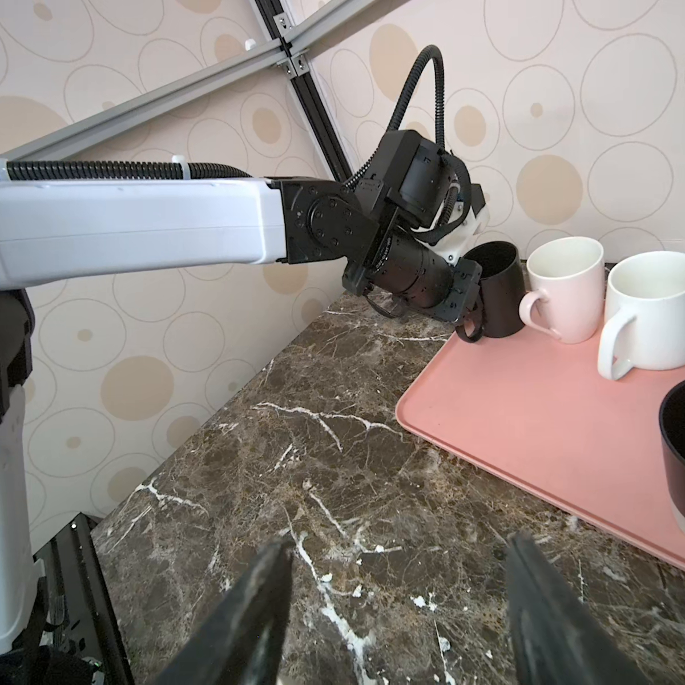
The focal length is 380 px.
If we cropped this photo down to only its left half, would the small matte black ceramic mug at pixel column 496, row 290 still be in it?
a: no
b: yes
a
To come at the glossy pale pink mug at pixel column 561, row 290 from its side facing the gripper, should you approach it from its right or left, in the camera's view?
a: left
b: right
a
